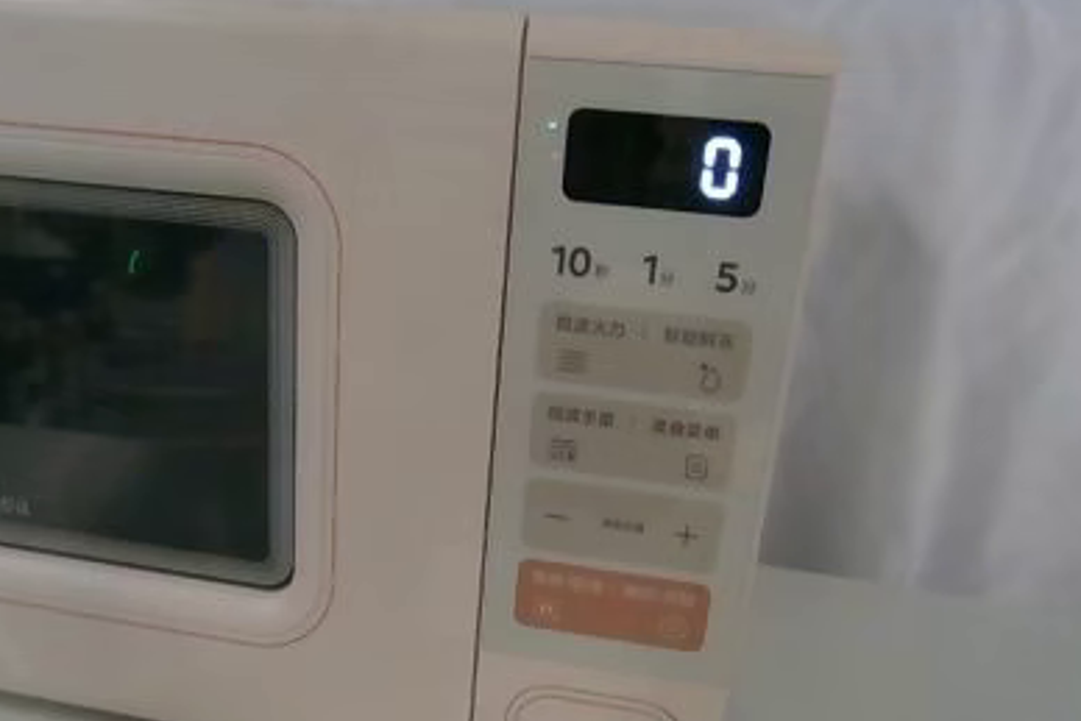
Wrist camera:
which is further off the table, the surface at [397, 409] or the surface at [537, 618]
The surface at [397, 409] is higher.

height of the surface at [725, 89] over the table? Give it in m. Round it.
Its height is 0.24 meters.

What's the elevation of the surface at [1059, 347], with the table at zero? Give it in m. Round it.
It's 0.12 meters up.

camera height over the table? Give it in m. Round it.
The camera is at 0.24 meters.

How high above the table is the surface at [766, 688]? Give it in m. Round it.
It's 0.00 meters up.

